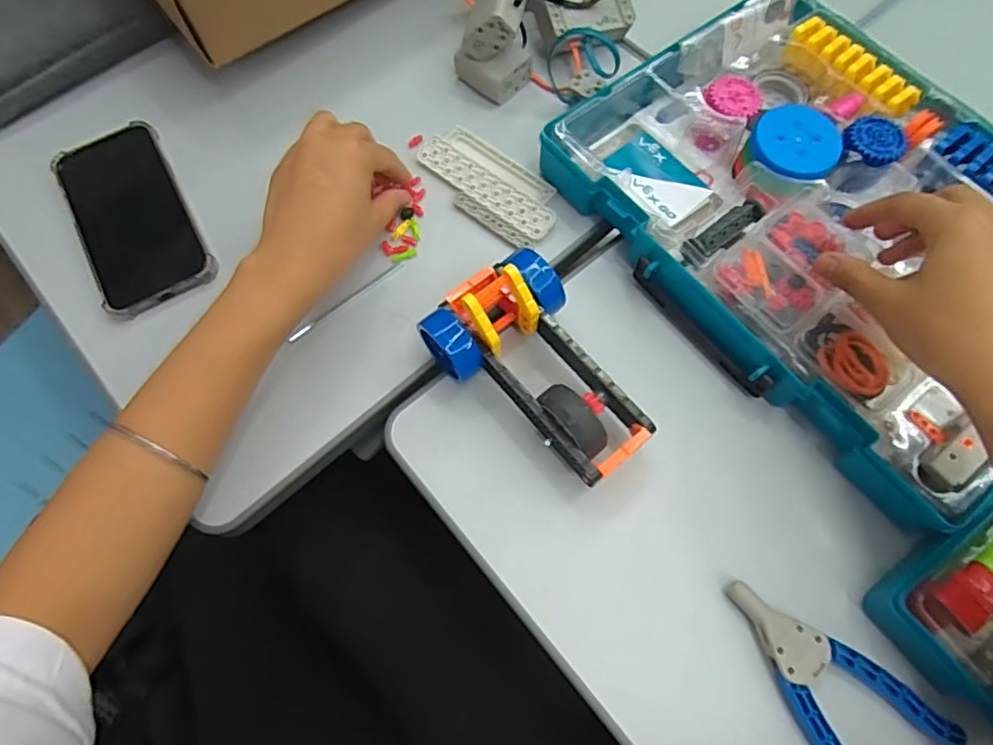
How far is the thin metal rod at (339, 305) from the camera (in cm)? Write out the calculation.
Edge pixels: (287, 342), (400, 261)
Real size ≈ 10.0 cm
Apparent size = √((400 - 287)² + (342 - 261)²) = 139 px
Focal length ≈ 580 px
Depth = focal length · real size / apparent size = 580 · 10.0 / 139 = 41.7 cm
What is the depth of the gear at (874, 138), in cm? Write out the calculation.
Edge pixels: (842, 140), (907, 140)
Real size ≈ 4.6 cm
Apparent size = 907 - 842 = 65 px
Depth = focal length · real size / apparent size = 580 · 4.6 / 65 = 41.0 cm
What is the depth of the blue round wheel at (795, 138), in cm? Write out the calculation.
Edge pixels: (747, 144), (843, 143)
Real size ≈ 6.8 cm
Apparent size = √((843 - 747)² + (144 - 143)²) = 96 px
Depth = focal length · real size / apparent size = 580 · 6.8 / 96 = 41.1 cm
